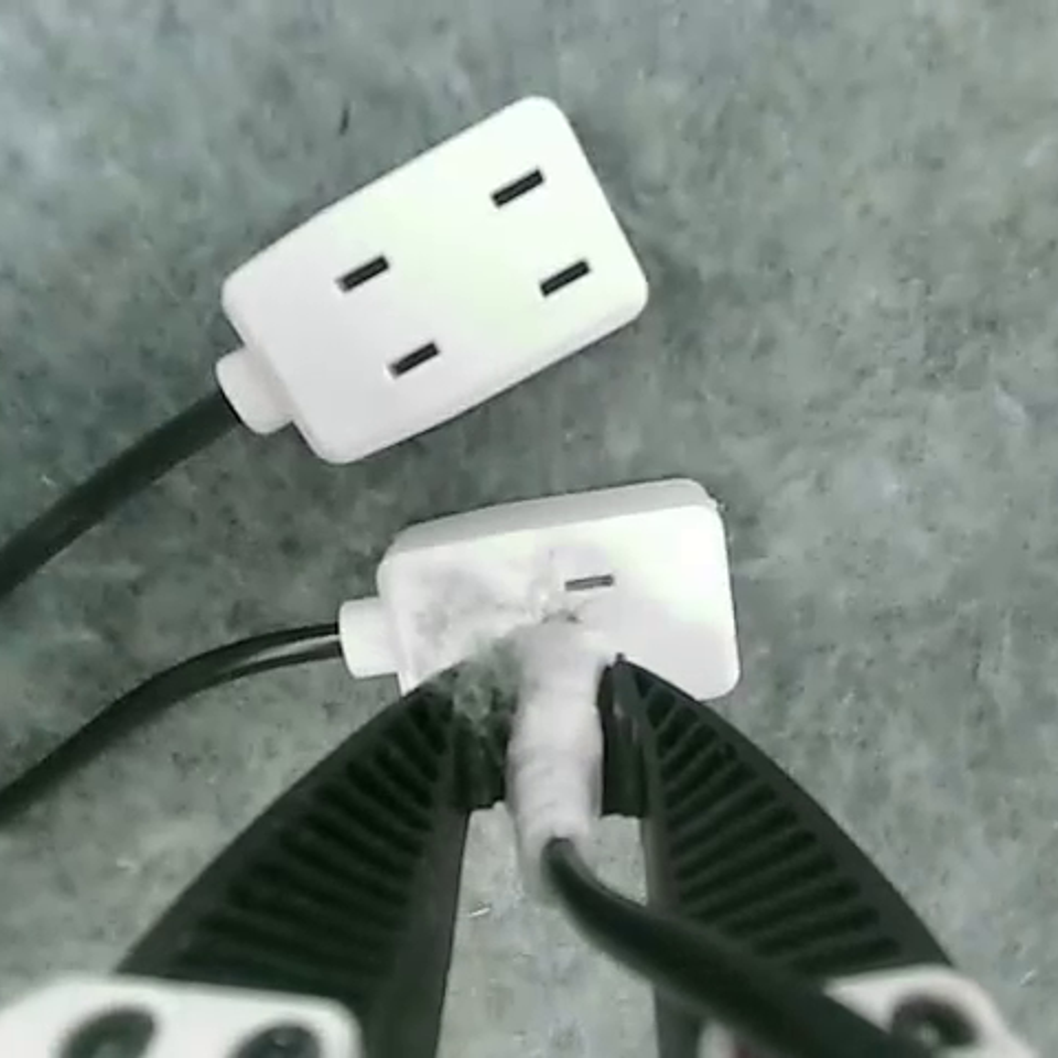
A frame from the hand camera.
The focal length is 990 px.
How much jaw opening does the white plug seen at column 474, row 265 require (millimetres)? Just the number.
30
